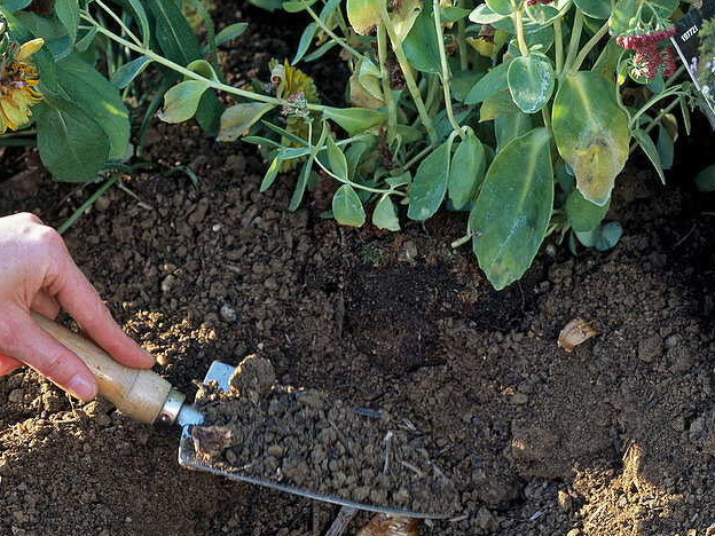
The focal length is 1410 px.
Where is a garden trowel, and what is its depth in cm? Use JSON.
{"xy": [173, 408], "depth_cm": 74.6}
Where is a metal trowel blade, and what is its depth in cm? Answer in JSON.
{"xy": [204, 466], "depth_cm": 74.6}
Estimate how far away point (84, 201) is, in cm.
87.4
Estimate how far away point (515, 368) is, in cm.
83.1
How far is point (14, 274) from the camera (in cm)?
70.6
